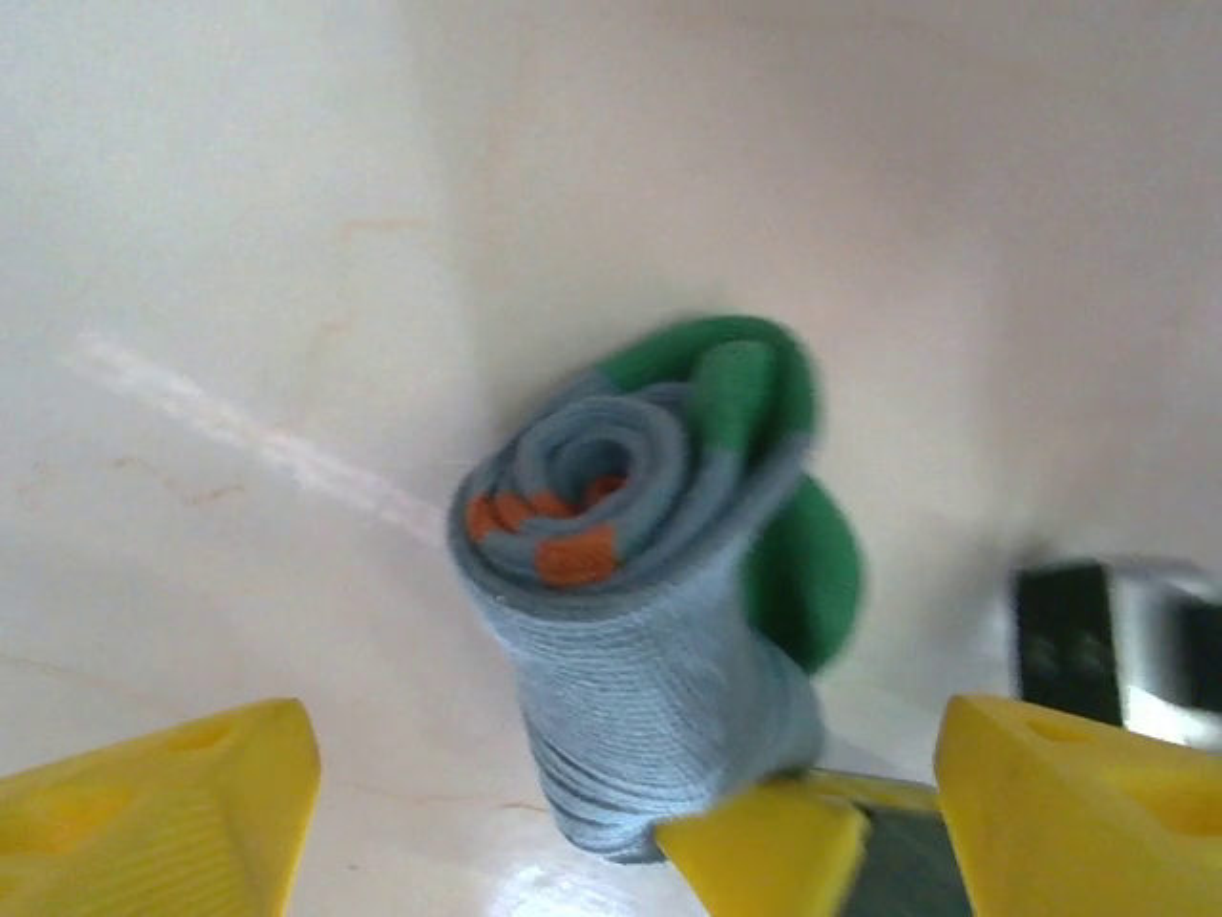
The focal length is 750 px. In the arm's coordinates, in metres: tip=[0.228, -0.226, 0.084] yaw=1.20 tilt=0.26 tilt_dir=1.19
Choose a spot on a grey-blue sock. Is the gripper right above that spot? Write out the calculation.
Grey-blue sock: pixel (638, 631)
Where the gripper would land: (592, 647)
Offset right in the picture ≈ 0.007 m
Offset up in the picture ≈ 0.002 m
Picture right, in the arm's axes = (cos(yaw), sin(yaw)) = (cos(1.20), sin(1.20)) = (0.362, 0.932)
Picture up, in the arm's axes = (-sin(yaw), cos(yaw)) = (-0.932, 0.362)
Move = offset right × picture right + offset up × picture up = 0.007 × (0.362, 0.932) + 0.002 × (-0.932, 0.362) = (0.001, 0.007) m
Goal = tip + move = (0.228, -0.226) + (0.001, 0.007) = (0.229, -0.219) m
Length of the move = √(0.001² + 0.007²) = 0.007 m
Lined up (within 0.02 m)? 0.007 < 0.02, so yes
